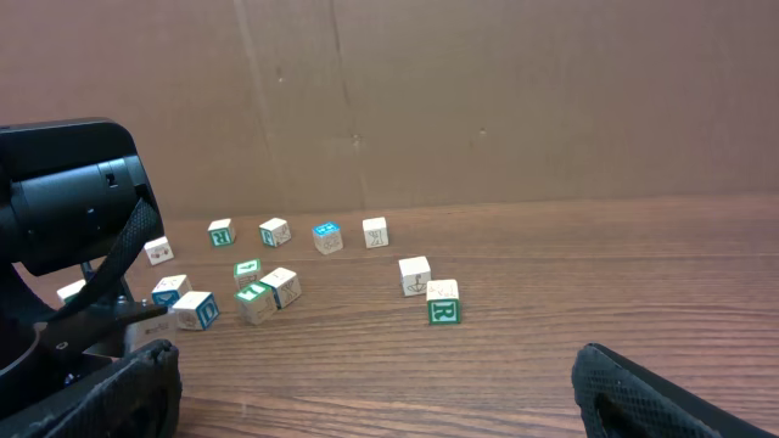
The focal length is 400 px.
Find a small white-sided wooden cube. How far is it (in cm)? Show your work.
Position in the image: (415, 267)
Edges: (414, 258), (418, 293)
Size in the image = √((418 − 414)² + (293 − 258)²) = 35 px
Real size ≈ 3.8 cm
Distance from the camera = focal length × real size ÷ size in the image = 400 × 3.8 ÷ 35 = 43.4 cm
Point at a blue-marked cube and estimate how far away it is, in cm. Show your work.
Position in the image: (196, 309)
Edges: (189, 292), (202, 329)
Size in the image = √((202 − 189)² + (329 − 292)²) = 39 px
Real size ≈ 4.3 cm
Distance from the camera = focal length × real size ÷ size in the image = 400 × 4.3 ÷ 39 = 44.1 cm
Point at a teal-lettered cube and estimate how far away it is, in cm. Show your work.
Position in the image: (444, 309)
Edges: (444, 280), (444, 324)
Size in the image = 324 − 280 = 44 px
Real size ≈ 4.2 cm
Distance from the camera = focal length × real size ÷ size in the image = 400 × 4.2 ÷ 44 = 38.2 cm
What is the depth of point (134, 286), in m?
0.529
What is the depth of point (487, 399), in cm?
30.0
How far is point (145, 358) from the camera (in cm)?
8.1
